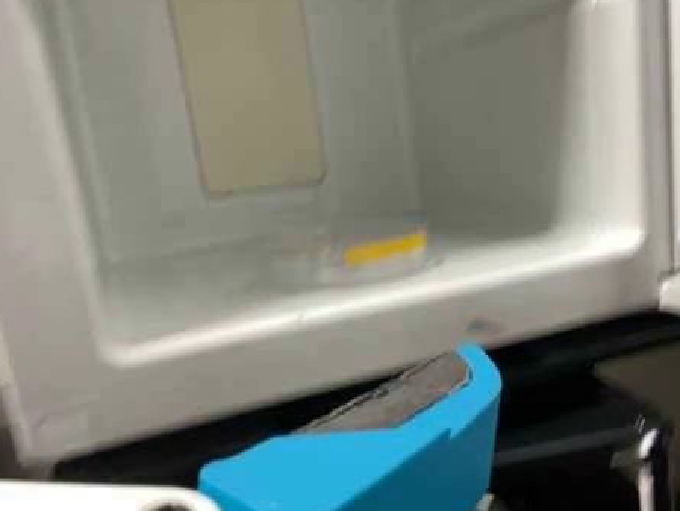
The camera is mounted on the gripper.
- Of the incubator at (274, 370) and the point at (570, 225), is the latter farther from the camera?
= Yes.
